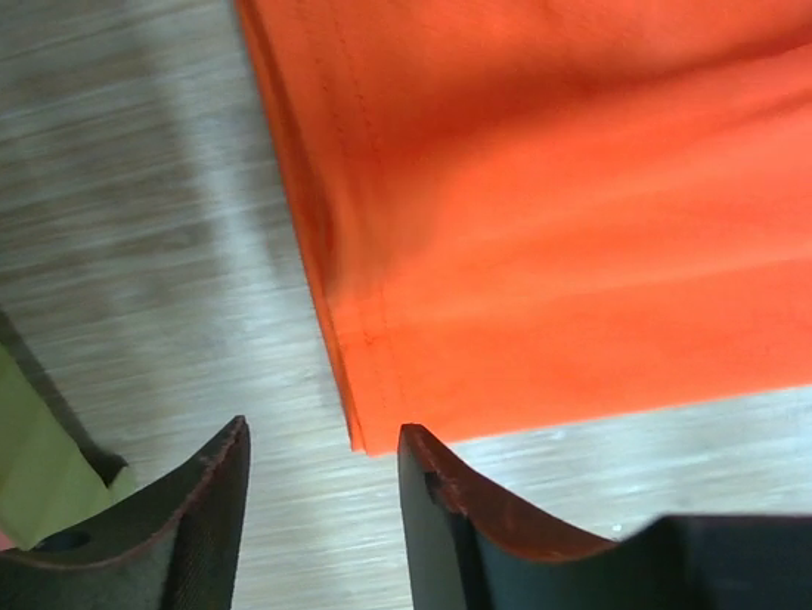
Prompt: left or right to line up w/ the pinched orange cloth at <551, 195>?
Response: Right.

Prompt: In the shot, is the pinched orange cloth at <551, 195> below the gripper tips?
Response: No.

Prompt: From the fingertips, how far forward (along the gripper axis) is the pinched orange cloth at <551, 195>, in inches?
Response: Roughly 2.1 in.

